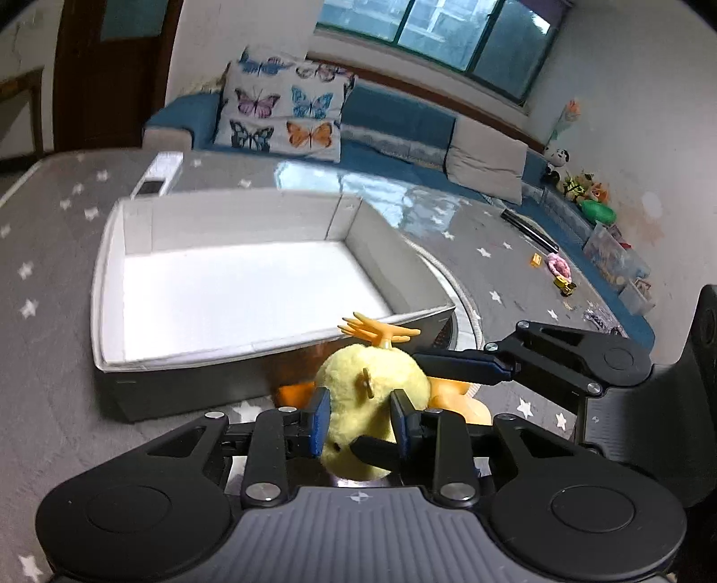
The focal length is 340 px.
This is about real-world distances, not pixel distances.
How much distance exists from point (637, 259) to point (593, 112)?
1239 millimetres

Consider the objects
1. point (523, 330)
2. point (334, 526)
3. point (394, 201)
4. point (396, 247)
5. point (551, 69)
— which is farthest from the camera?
point (551, 69)

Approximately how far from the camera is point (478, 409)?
0.244 metres

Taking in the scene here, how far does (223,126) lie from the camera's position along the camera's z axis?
1.268m

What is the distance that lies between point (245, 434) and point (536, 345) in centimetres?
15.5

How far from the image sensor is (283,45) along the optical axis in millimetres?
1376

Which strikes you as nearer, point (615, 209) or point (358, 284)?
point (358, 284)

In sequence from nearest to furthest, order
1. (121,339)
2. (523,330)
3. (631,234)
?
(523,330), (121,339), (631,234)

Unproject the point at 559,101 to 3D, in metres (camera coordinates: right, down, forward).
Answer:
(1.704, -1.838, 2.039)

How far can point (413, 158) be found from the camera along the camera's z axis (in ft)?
6.124

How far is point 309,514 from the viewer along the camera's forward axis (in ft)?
0.169

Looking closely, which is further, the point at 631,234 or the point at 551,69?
the point at 551,69

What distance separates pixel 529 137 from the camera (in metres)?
2.307

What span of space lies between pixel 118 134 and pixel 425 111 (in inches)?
78.33

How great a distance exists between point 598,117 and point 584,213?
33.53 inches

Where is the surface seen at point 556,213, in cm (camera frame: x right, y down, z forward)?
(141.2, -73.8, 202.5)

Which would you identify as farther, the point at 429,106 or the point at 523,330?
the point at 429,106

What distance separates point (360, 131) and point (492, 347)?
1.871m

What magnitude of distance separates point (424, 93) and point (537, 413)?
2.326m

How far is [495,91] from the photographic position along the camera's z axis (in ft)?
7.572

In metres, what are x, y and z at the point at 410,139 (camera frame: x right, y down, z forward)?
(0.299, -1.069, 1.812)

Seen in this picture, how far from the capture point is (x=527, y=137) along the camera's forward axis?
2.310 meters

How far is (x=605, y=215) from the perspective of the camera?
173.9 cm
